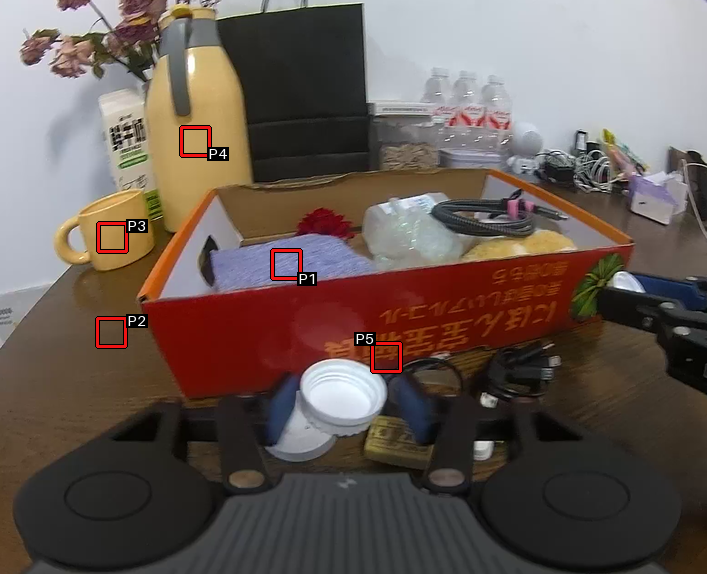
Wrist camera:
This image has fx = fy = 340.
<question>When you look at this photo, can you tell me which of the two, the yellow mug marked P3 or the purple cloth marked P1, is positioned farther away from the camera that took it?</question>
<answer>The yellow mug</answer>
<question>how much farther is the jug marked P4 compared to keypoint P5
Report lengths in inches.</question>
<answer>About 6.8 inches</answer>
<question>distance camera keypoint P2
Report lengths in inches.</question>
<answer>About 9.3 inches</answer>
